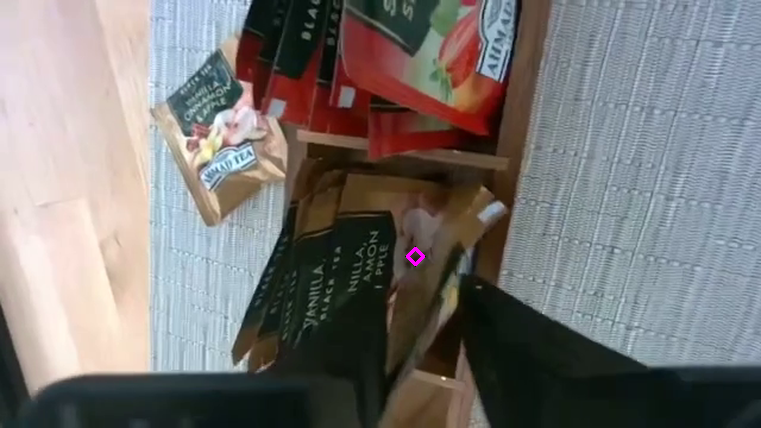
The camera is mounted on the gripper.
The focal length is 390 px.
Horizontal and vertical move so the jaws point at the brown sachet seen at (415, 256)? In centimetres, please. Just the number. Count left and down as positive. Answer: 0.2, -1.1
